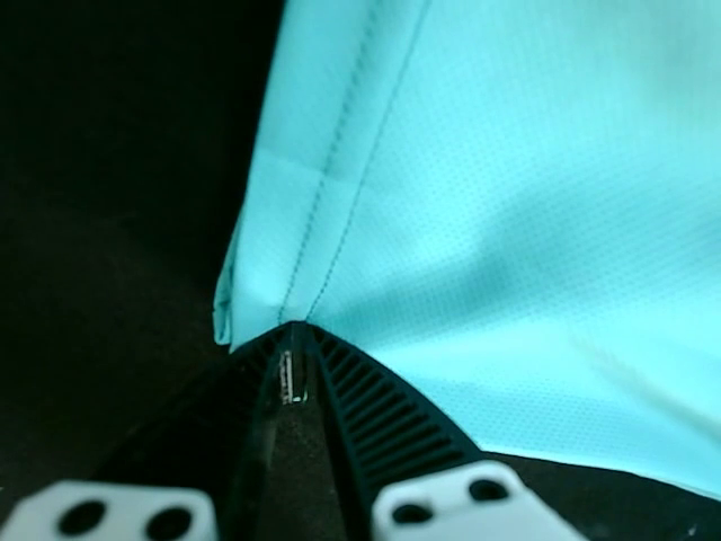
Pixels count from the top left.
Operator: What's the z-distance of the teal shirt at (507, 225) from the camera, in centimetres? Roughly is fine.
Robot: 12 centimetres
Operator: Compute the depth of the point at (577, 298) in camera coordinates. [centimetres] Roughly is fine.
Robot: 13 centimetres
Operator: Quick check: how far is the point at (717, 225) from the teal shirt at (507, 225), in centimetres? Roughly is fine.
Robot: 5 centimetres
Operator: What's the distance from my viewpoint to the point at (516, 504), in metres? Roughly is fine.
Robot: 0.07 metres
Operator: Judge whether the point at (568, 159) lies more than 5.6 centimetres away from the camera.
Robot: Yes
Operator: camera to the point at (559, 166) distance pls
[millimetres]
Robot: 118 millimetres
